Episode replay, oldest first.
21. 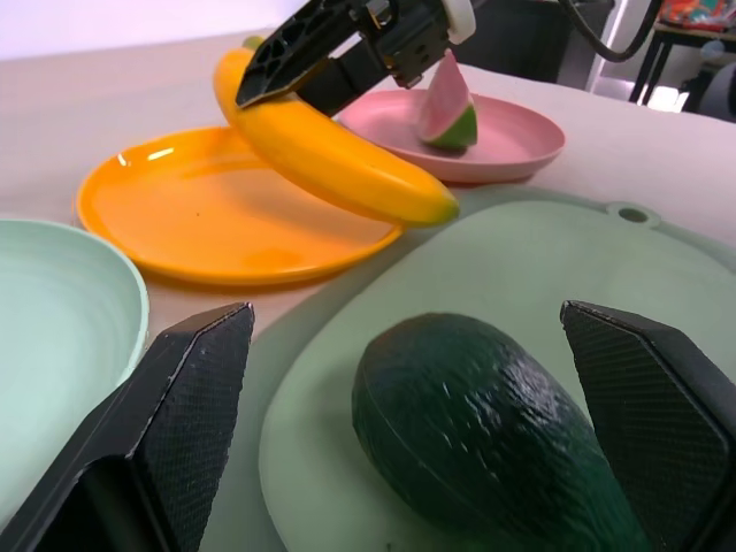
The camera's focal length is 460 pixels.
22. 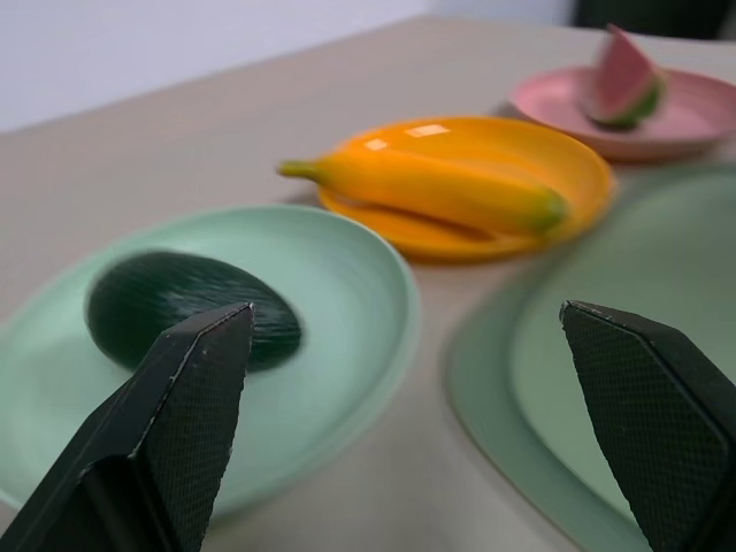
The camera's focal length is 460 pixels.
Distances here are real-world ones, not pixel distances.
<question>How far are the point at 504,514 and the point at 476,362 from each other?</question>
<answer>Measured point to point, the point at 504,514 and the point at 476,362 are 6.4 cm apart.</answer>
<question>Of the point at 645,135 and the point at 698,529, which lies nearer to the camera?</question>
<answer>Of the two, the point at 645,135 and the point at 698,529, the one nearest the camera is the point at 698,529.</answer>
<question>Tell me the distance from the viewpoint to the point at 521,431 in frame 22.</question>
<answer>Seen from the camera, the point at 521,431 in frame 22 lies at a depth of 16.8 cm.</answer>
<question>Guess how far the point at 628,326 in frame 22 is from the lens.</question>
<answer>Looking through the camera, the point at 628,326 in frame 22 is about 7.9 cm away.</answer>
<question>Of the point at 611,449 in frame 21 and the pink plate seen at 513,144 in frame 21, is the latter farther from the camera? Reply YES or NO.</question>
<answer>YES.</answer>
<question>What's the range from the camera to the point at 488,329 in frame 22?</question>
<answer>The point at 488,329 in frame 22 appears at a camera distance of 21.2 cm.</answer>
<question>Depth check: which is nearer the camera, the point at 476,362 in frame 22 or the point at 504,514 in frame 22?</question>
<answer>The point at 476,362 in frame 22 and the point at 504,514 in frame 22 differ in depth, and the closer of them is the point at 504,514 in frame 22.</answer>
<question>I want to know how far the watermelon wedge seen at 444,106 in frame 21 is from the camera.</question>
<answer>Seen from the camera, the watermelon wedge seen at 444,106 in frame 21 lies at a depth of 37.3 cm.</answer>
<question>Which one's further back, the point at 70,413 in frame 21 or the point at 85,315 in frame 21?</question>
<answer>Ranking the point at 70,413 in frame 21 and the point at 85,315 in frame 21 by depth, the farther comes out as the point at 85,315 in frame 21.</answer>
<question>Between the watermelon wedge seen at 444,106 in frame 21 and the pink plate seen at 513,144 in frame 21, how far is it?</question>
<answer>Between the pink plate seen at 513,144 in frame 21 and the watermelon wedge seen at 444,106 in frame 21, the distance is 7.8 cm.</answer>
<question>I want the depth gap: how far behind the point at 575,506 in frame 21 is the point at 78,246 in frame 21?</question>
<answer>Behind the point at 575,506 in frame 21, at a greater camera distance, sits the point at 78,246 in frame 21, by 11.4 cm.</answer>
